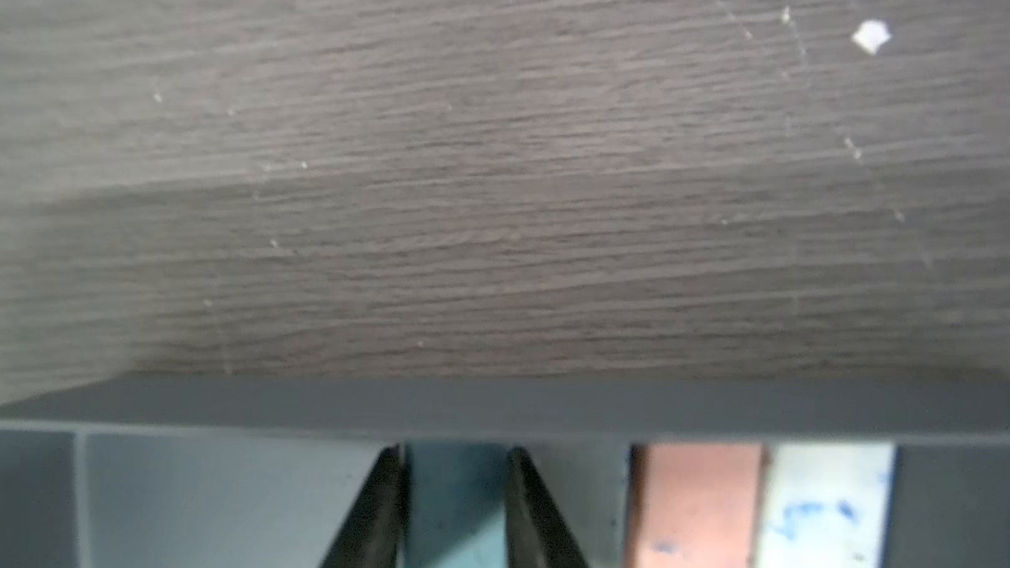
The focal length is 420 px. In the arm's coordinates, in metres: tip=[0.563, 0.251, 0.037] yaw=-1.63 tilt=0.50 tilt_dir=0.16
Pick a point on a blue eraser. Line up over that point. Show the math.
Blue eraser: pixel (453, 519)
Spot straight below the gripper: (468, 466)
Gap right in the picture: about -0.002 m
Gap up in the picture: about -0.004 m
Picture right, in the arm's axes = (cos(yaw), sin(yaw)) = (cos(-1.63), sin(-1.63)) = (-0.059, -0.998)
Picture up, in the arm's axes = (-sin(yaw), cos(yaw)) = (0.998, -0.059)
Move = gap right * picture right + gap up * picture up = -0.002 * (-0.059, -0.998) + (-0.004) * (0.998, -0.059) = (-0.004, 0.002) m
Target = tip + move = (0.563, 0.251) + (-0.004, 0.002) = (0.559, 0.253) m
Length of the move = sqrt((-0.004)^2 + 0.002^2) = 0.004 m
Lined up already (within 0.02 m)? 0.004 < 0.02, so yes
